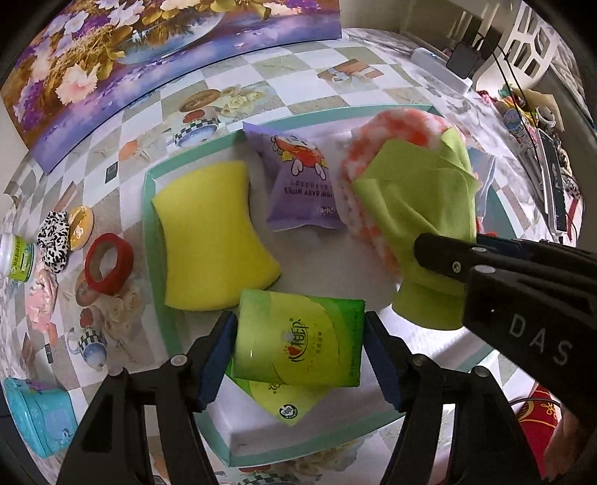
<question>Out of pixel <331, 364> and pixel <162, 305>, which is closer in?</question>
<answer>pixel <331, 364></answer>
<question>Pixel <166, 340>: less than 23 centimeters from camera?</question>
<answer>yep</answer>
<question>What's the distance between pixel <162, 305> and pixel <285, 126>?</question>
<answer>16.6 centimeters</answer>
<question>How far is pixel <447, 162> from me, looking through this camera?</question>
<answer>10.1 centimeters</answer>
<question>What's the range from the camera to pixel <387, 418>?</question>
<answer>11.2 centimeters</answer>
